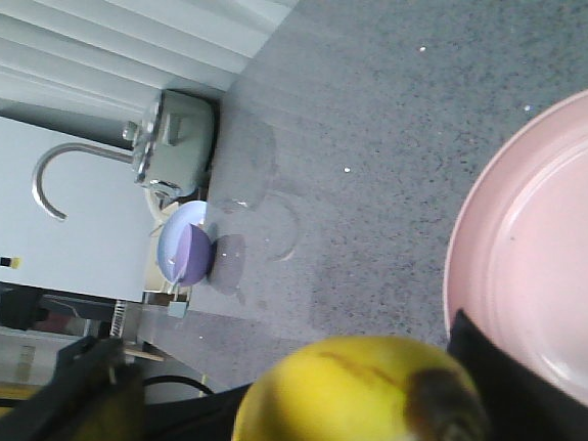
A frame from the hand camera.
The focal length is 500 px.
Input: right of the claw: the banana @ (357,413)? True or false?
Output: True.
